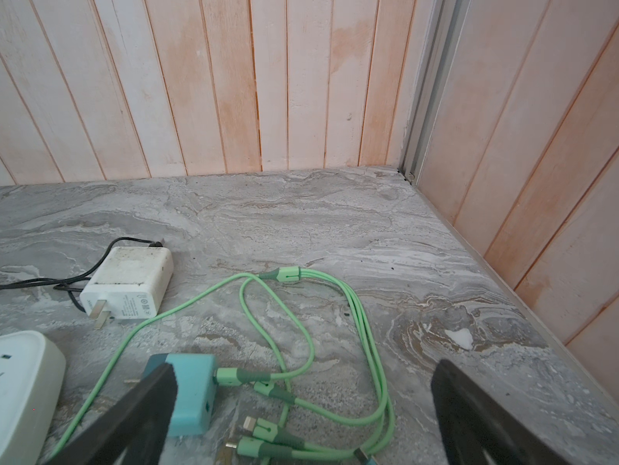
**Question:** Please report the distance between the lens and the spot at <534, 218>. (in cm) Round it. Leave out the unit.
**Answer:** 30

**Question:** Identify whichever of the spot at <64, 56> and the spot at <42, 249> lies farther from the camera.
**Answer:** spot at <64, 56>

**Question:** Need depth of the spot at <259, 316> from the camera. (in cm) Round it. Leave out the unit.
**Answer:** 24

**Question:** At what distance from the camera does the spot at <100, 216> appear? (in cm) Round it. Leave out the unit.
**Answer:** 34

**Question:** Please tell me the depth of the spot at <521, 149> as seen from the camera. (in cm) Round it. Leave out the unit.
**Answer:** 31

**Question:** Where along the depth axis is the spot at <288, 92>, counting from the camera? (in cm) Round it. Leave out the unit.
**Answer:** 42

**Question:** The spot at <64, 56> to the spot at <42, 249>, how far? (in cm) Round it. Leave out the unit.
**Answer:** 27

